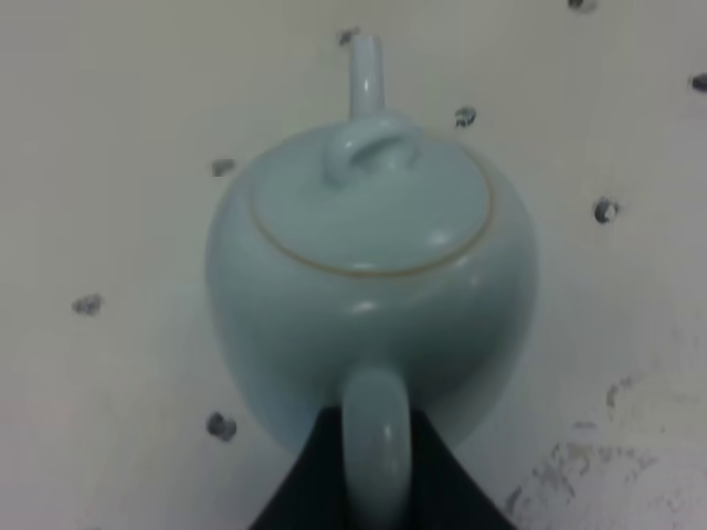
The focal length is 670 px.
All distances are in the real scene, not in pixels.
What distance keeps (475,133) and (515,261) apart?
6.4cm

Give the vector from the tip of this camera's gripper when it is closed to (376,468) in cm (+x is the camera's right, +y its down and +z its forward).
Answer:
(-0.1, -0.2, -3.0)

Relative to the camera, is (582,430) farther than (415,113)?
No

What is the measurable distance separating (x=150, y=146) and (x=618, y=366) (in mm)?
231

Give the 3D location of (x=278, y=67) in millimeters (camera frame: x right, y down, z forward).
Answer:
(-39, -98, 326)

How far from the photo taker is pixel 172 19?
34.3 cm

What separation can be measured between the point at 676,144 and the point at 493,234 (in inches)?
3.50

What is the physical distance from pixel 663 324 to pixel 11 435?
0.895 ft

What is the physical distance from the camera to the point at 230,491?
268 mm

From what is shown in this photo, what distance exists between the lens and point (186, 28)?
1.116 feet

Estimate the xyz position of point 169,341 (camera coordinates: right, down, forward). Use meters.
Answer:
(-0.082, 0.031, 0.291)

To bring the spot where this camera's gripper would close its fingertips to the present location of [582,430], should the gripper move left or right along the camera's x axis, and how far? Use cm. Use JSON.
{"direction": "right", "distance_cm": 8.2}

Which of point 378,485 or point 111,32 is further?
point 111,32

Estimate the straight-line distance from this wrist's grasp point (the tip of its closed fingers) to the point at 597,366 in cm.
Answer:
16.9

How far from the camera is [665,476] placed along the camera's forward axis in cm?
25.1

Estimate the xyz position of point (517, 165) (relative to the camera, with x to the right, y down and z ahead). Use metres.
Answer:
(0.070, -0.046, 0.296)

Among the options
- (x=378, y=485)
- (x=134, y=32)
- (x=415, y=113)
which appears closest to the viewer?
(x=378, y=485)

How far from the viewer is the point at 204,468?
27.2 cm

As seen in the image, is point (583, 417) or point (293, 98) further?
point (293, 98)

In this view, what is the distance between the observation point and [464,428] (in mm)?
265

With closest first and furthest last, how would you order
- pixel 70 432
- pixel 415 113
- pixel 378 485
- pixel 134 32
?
pixel 378 485, pixel 70 432, pixel 415 113, pixel 134 32

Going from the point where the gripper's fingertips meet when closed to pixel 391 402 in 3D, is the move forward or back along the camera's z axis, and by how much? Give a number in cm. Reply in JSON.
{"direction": "back", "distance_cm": 2.4}

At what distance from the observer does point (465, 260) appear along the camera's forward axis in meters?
0.274

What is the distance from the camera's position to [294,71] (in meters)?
0.325

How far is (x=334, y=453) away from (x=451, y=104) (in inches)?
9.34

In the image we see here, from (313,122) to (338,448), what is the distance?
0.235 m

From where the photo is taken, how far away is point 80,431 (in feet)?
0.930
